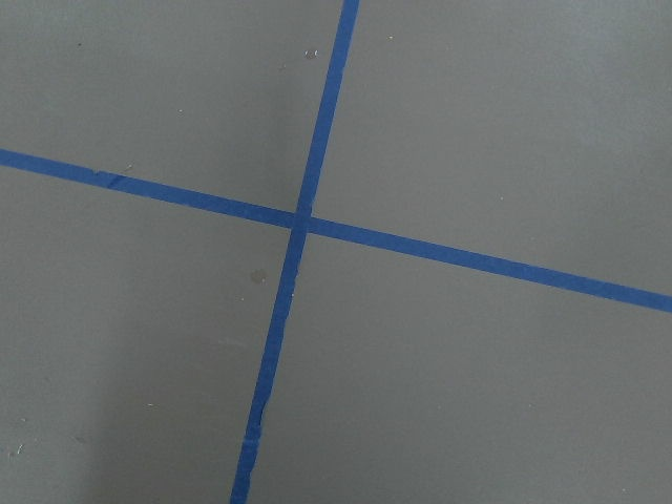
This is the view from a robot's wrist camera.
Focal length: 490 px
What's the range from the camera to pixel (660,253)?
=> 30.6 centimetres
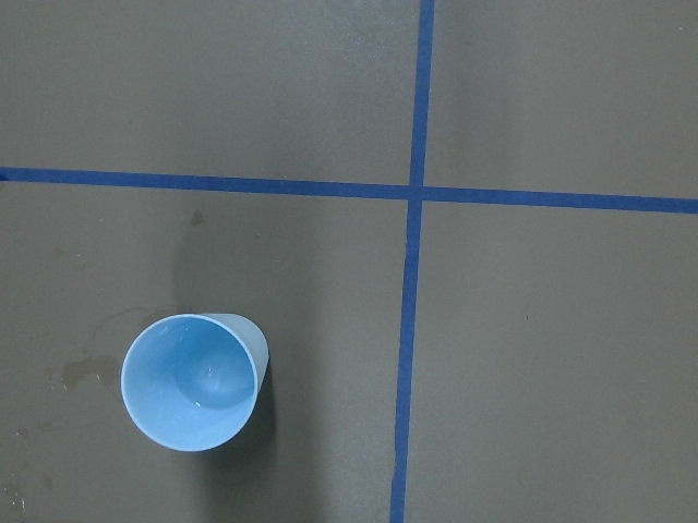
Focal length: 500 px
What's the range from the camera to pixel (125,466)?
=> 36.9 centimetres
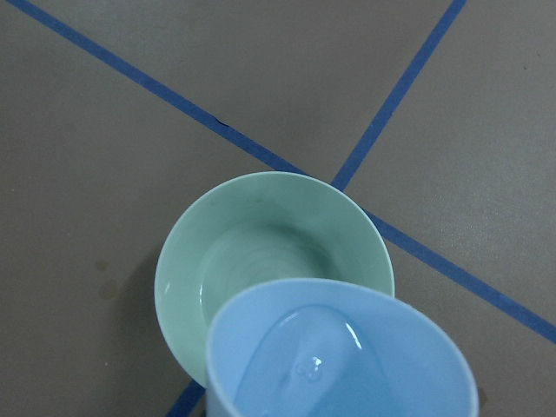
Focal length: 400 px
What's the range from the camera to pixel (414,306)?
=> 24.4 centimetres
